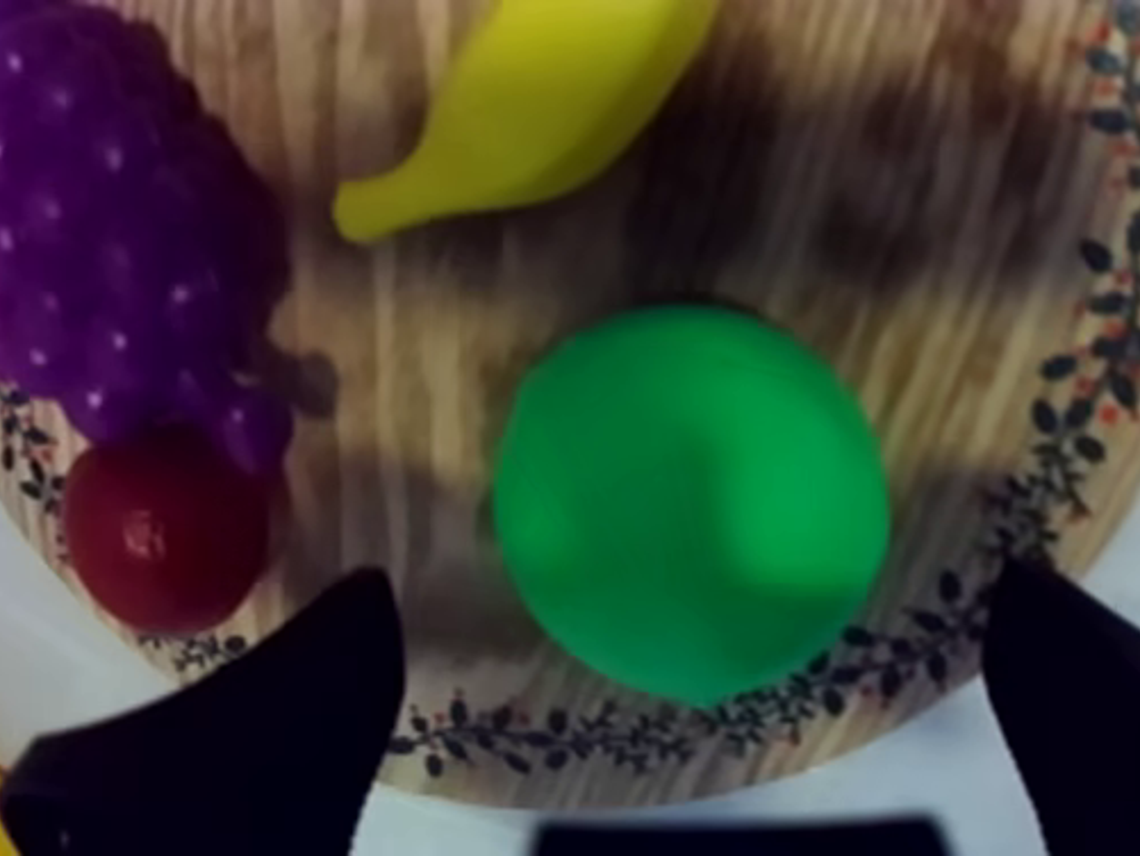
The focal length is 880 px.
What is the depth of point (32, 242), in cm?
12.3
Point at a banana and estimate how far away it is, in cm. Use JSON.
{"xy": [529, 105], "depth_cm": 14.2}
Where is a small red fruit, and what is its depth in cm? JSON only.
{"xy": [167, 529], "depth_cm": 15.7}
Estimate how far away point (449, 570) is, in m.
0.206
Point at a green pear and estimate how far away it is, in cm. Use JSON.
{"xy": [690, 501], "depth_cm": 13.6}
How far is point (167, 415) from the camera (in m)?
0.152
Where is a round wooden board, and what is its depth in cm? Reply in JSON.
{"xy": [959, 215], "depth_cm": 16.9}
